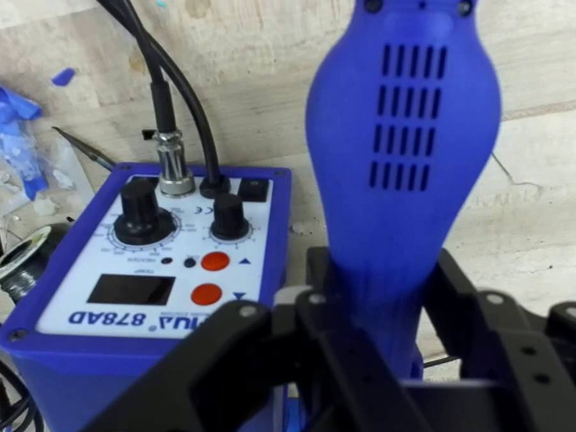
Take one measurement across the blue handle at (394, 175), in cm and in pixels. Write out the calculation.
Actual size: about 4.8 cm
Edges: (308, 144), (464, 201)
Size in pixels = sqrt((464 - 308)^2 + (201 - 144)^2) = 166 px
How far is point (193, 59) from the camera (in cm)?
23.6
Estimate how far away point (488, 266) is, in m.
0.31
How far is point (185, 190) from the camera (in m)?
0.24
